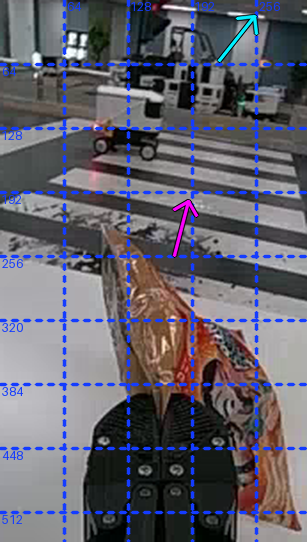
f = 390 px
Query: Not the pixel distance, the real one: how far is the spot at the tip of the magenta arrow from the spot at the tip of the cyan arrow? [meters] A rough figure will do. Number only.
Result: 12.6
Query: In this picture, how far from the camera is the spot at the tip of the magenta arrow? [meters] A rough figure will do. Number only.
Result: 3.4
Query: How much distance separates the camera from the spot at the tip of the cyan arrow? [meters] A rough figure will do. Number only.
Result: 12.8
